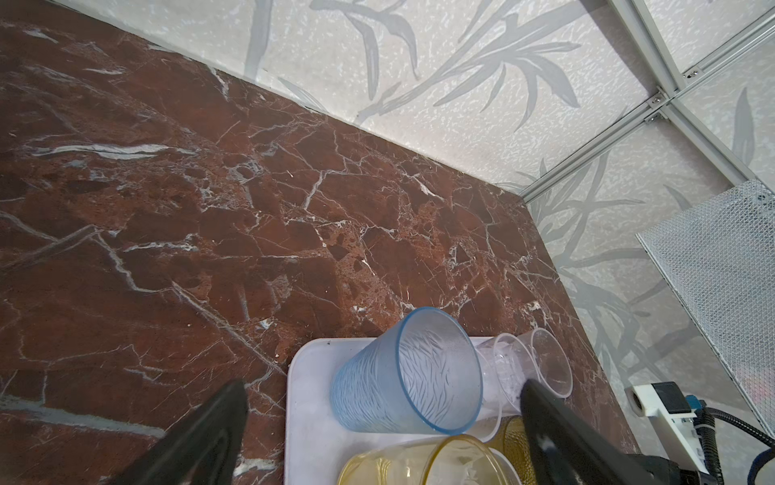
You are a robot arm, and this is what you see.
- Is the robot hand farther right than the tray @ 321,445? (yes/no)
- yes
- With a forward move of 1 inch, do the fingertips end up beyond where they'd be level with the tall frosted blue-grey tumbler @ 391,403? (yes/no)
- no
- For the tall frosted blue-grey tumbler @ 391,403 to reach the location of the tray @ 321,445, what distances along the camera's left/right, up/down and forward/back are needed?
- left: 2.6 inches, down: 3.0 inches, forward: 2.8 inches
